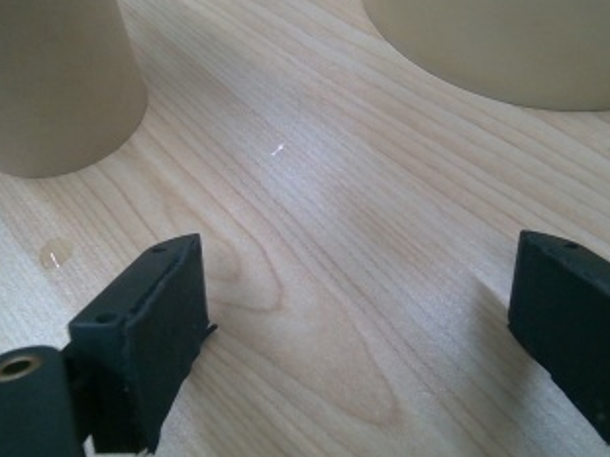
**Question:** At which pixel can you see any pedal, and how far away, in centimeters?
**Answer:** Not in this picture

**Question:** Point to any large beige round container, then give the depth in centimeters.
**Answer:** (558, 40), 11 cm

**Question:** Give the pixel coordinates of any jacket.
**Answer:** No jacket in view

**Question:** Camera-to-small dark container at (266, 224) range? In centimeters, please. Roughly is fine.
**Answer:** Small dark container not found

